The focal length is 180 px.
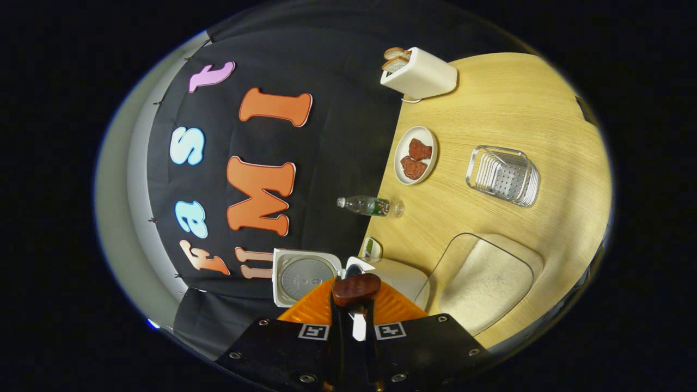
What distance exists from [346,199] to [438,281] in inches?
14.59

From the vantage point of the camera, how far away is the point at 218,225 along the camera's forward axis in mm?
658

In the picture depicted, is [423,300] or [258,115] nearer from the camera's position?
[423,300]

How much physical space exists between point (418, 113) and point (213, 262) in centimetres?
131.3

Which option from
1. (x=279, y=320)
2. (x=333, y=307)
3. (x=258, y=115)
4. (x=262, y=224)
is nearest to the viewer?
(x=279, y=320)

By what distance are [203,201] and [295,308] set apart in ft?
2.731

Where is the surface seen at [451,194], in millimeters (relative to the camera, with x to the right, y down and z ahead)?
(248, -14, 381)

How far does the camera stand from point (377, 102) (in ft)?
2.104

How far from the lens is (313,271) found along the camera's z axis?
1.638ft

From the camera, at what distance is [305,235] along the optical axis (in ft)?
2.618

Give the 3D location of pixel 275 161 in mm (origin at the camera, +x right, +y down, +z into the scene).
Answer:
(-300, -173, 639)

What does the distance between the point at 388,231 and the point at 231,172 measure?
2.308 feet

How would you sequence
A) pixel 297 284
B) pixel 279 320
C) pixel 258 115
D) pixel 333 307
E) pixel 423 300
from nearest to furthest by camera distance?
pixel 279 320, pixel 333 307, pixel 423 300, pixel 297 284, pixel 258 115

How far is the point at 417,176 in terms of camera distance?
501 mm

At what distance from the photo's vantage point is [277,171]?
2.141ft

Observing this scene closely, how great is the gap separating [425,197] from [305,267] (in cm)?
43.3

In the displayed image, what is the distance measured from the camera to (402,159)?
1.939ft

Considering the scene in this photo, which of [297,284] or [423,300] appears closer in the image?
[423,300]

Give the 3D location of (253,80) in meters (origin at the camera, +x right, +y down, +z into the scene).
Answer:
(-0.401, -0.554, 0.469)

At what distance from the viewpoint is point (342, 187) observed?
0.756 metres

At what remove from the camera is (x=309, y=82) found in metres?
0.539

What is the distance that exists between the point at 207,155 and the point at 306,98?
0.501 m

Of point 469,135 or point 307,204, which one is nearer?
point 469,135
